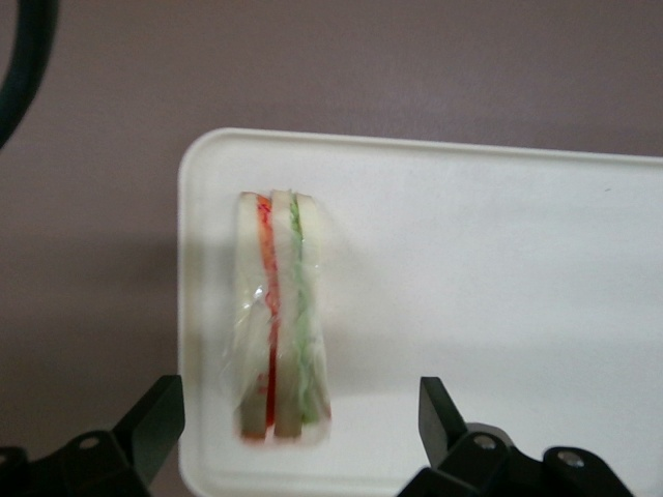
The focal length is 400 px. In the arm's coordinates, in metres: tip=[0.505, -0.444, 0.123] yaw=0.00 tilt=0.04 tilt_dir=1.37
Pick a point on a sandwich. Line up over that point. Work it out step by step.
Sandwich: pixel (281, 316)
Where the gripper would land: (310, 338)
Error right in the image ≈ -0.016 m
Error up in the image ≈ 0.011 m
Image right, in the arm's axes = (cos(yaw), sin(yaw)) = (cos(0.00), sin(0.00)) = (1.000, 0.000)
Image up, in the arm's axes = (-sin(yaw), cos(yaw)) = (0.000, 1.000)
Move = error right × image right + error up × image up = -0.016 × (1.000, 0.000) + 0.011 × (0.000, 1.000) = (-0.016, 0.011) m
New position = tip + move = (0.505, -0.444) + (-0.016, 0.011) = (0.489, -0.433) m
Distance to move = √((-0.016)² + 0.011²) = 0.019 m
Lined up already (within 0.02 m)? 0.019 < 0.02, so yes
